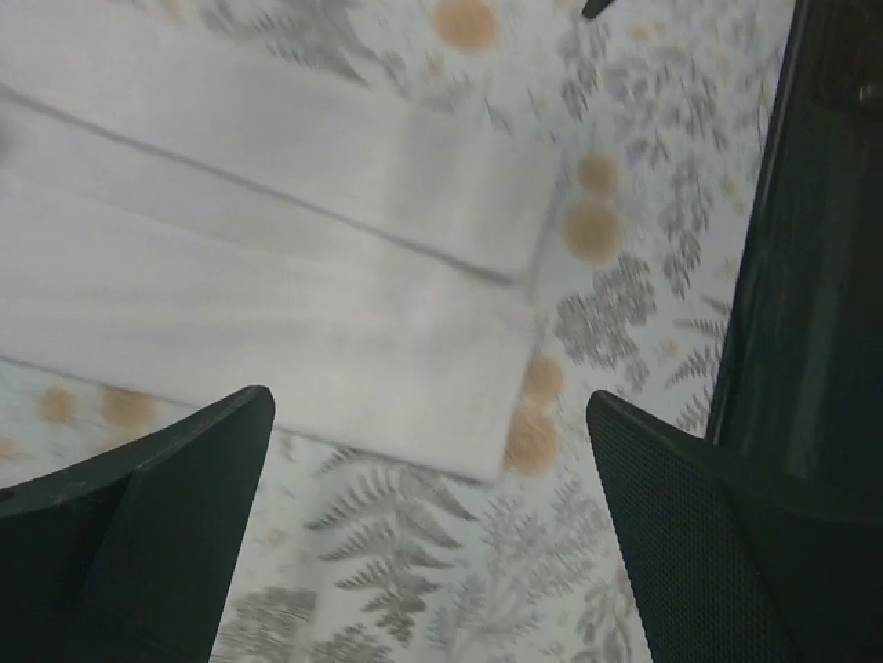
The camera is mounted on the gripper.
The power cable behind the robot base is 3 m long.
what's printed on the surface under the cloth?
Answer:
grey ferns and leaves with orange-tan round spots
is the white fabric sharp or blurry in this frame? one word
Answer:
blurry
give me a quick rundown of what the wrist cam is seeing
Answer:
A folded white cloth is lying on a light surface printed with grey leaves and orange-tan spots. Two dark gripper fingers come in from the bottom left and bottom right. There's a dark object along the right edge.
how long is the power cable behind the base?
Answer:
3 m
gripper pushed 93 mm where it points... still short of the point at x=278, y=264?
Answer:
yes
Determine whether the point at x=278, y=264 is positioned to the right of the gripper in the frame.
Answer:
no
